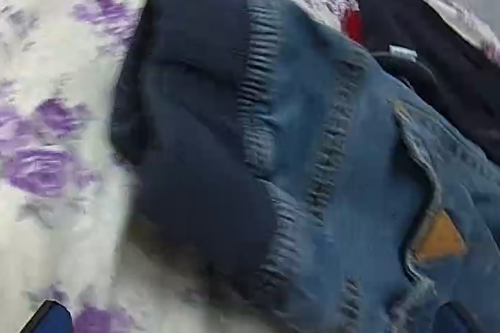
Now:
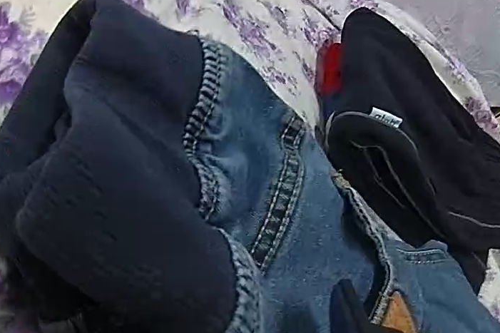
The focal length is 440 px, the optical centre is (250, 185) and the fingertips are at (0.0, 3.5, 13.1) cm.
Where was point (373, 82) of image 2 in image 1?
[393, 35]
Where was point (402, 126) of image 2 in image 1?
[420, 62]
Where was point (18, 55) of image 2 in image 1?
[128, 23]
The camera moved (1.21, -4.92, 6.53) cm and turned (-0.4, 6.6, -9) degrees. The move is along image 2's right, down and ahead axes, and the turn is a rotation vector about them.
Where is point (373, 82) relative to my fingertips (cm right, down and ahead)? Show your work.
Match in image 1: (393, 35)
Lens distortion: too large to triangulate
Estimated depth ~ 33.1 cm
Right of the camera ~ 9.7 cm
Down from the camera ~ -8.2 cm
From the fingertips = (right, down, depth) - fingertips = (9.7, -8.2, 33.1) - (0.0, 3.5, 13.1) = (9.7, -11.7, 20.0) cm
Between the fingers? no
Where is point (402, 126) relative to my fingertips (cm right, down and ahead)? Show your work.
Match in image 1: (420, 62)
Lens distortion: too large to triangulate
Estimated depth ~ 31.8 cm
Right of the camera ~ 11.6 cm
Down from the camera ~ -4.5 cm
From the fingertips = (right, down, depth) - fingertips = (11.6, -4.5, 31.8) - (0.0, 3.5, 13.1) = (11.6, -8.0, 18.7) cm
Between the fingers? no
